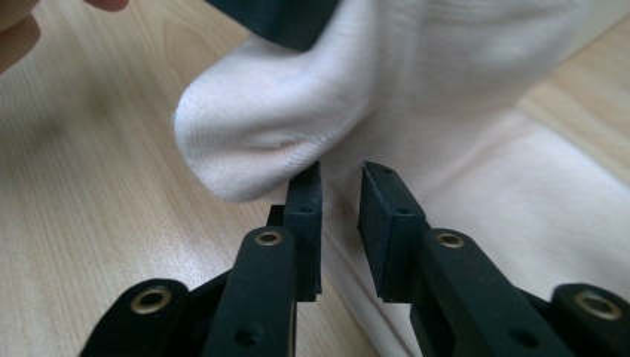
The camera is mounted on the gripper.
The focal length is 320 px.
> Tell me the distance between the camera and the point at (413, 203). Answer in a sentence.
Relative to the camera, the point at (413, 203) sits at a depth of 7.5 centimeters.
> Tell me the distance between the camera and the point at (207, 58). Answer in a sentence.
Relative to the camera, the point at (207, 58) sits at a depth of 16.4 centimeters.
> Tell me the distance between the camera and the point at (297, 235). Answer in a sentence.
Relative to the camera, the point at (297, 235) sits at a depth of 7.3 centimeters.
> Tell me the distance between the camera and the point at (624, 139). Answer in a sentence.
Relative to the camera, the point at (624, 139) sits at a depth of 12.0 centimeters.
> Tell me the distance between the camera and the point at (75, 133). Answer in a sentence.
Relative to the camera, the point at (75, 133) sits at a depth of 15.2 centimeters.
> Tell me the distance between the camera and the point at (122, 271). Answer in a sentence.
Relative to the camera, the point at (122, 271) sits at a depth of 11.9 centimeters.
> What distance separates the point at (434, 281) from the camera? Answer in a sentence.
From the viewpoint of this photo, the point at (434, 281) is 6.1 centimeters away.
